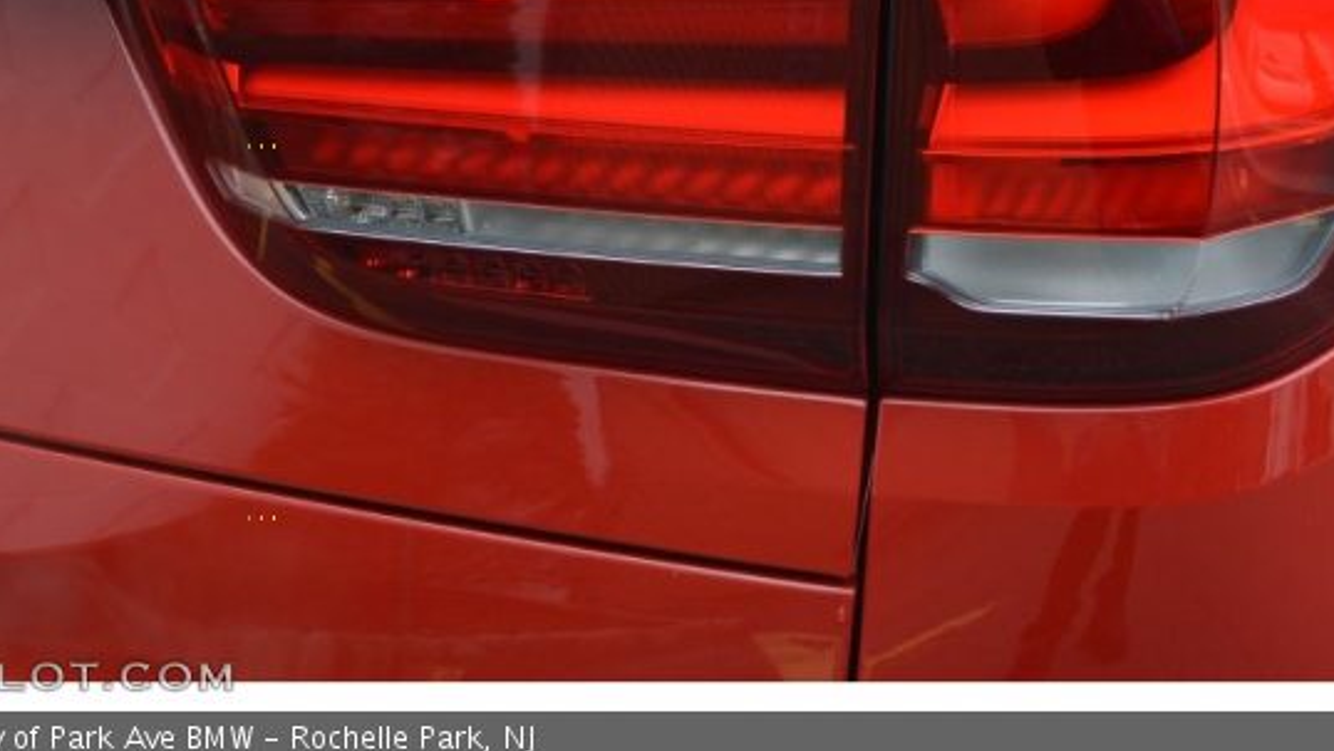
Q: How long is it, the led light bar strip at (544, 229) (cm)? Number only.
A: 24.9
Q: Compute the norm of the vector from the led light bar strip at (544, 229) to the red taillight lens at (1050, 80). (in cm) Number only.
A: 21.2
